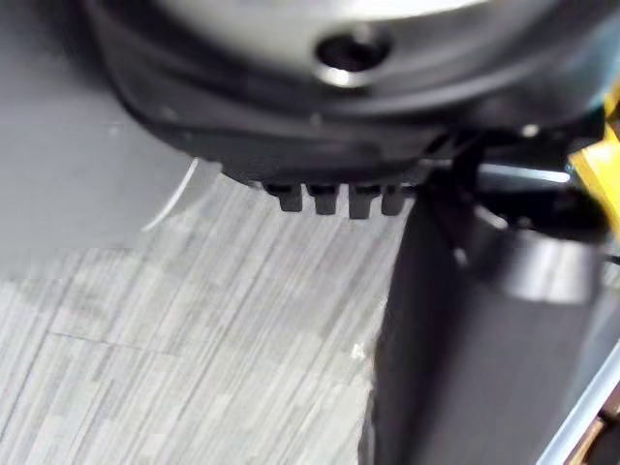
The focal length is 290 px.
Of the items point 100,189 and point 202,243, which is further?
point 202,243

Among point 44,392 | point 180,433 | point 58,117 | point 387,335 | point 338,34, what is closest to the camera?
point 338,34

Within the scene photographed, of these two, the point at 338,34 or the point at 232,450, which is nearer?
the point at 338,34

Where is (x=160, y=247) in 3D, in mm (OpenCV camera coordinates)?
(-359, -1, 642)

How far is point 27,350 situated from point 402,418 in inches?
33.56

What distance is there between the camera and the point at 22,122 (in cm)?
9.9

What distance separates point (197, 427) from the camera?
0.858 metres

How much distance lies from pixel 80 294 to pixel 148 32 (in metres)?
0.750

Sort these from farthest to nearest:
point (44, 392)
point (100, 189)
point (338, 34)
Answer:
point (44, 392)
point (100, 189)
point (338, 34)

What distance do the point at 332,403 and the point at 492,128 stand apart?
3.940 ft

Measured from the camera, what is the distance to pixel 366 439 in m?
0.081

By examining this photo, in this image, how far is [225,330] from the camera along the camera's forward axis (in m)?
0.785

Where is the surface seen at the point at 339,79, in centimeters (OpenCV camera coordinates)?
(0.3, -2.7, 4.7)

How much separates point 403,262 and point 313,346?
93.4 centimetres

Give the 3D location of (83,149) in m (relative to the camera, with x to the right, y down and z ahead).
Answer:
(-0.098, -0.040, 0.118)

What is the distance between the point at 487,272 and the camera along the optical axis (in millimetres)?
45

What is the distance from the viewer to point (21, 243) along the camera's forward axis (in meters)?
0.144

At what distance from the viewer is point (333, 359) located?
1008 millimetres

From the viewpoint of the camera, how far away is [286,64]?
0.046 meters

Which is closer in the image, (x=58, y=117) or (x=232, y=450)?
(x=58, y=117)

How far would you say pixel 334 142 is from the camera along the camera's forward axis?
5.5 cm

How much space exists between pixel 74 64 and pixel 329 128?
8.3 centimetres

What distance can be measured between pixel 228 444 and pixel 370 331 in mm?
585
